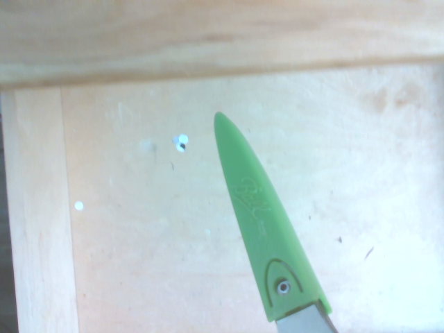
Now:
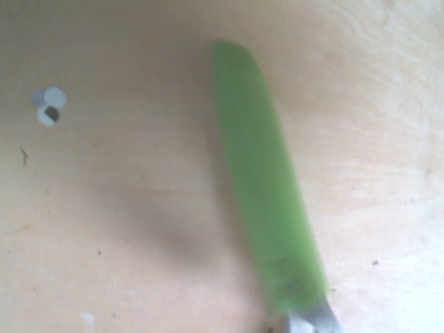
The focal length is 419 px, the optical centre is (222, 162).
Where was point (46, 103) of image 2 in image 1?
[180, 141]
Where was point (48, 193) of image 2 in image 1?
[184, 180]
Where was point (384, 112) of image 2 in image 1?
[324, 125]
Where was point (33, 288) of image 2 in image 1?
[182, 222]
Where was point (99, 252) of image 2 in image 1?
[209, 202]
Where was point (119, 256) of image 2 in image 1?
[218, 203]
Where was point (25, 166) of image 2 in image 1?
[173, 169]
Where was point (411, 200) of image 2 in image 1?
[341, 162]
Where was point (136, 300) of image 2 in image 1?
[227, 221]
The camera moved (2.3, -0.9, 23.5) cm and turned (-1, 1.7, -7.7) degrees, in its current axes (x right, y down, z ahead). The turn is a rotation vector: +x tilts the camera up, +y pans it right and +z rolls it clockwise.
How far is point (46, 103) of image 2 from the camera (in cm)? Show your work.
Match in image 1: (180, 141)
Lens distortion: small
With the camera's turn undone = (180, 141) rotated by (1, -1.7, 7.7) degrees = (171, 127)
Parallax in x = 171 - 46 = 125 px
Pixels from centre = 171 - 222 = -51 px
Depth = (focal length * move right - pixels from centre * move ahead) / parallax = (419 * 2.3 - (-51) * 23.5) / 125 = (963.7 - (-1198.5)) / 125 = 2162.2 / 125 = 17.3 cm
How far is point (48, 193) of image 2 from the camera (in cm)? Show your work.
Match in image 1: (184, 180)
Lens distortion: small
With the camera's turn undone = (184, 180) rotated by (1, -1.7, 7.7) degrees = (170, 167)
Parallax in x = 170 - 48 = 122 px
Pixels from centre = 170 - 222 = -52 px
Depth = (focal length * move right - pixels from centre * move ahead) / parallax = (419 * 2.3 - (-52) * 23.5) / 122 = (963.7 - (-1222)) / 122 = 2185.7 / 122 = 17.9 cm
